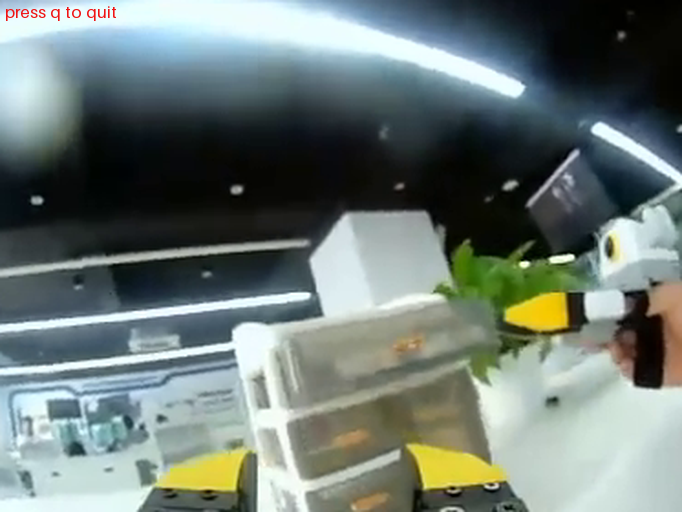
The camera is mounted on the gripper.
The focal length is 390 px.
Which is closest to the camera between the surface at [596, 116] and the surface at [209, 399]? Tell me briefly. The surface at [596, 116] is closer to the camera.
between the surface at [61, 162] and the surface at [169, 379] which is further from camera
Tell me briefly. That would be the surface at [169, 379].
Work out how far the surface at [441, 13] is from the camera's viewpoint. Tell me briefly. 7.3 feet or so.
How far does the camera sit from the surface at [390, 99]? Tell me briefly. Roughly 9.3 feet from the viewpoint.
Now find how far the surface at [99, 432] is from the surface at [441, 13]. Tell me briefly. Roughly 19.2 feet in a straight line.
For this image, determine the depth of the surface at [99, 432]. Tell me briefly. Somewhere near 13.2 feet.
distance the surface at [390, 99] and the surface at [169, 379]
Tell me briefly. Around 14.8 feet, point to point.
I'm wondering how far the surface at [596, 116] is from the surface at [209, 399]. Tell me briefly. I get 20.2 feet.
